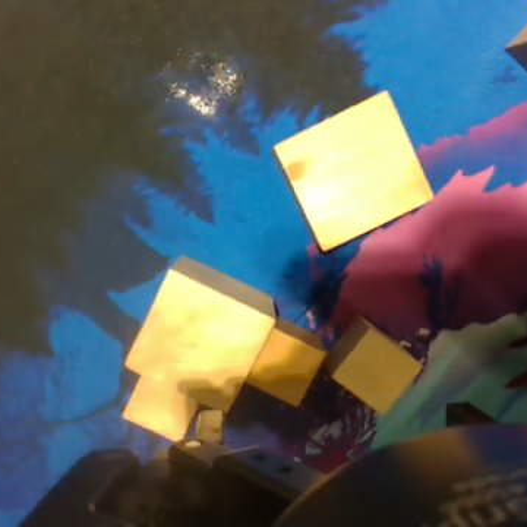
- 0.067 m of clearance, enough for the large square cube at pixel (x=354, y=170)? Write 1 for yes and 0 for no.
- 1
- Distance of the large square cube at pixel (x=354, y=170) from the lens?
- Around 27.1 cm.
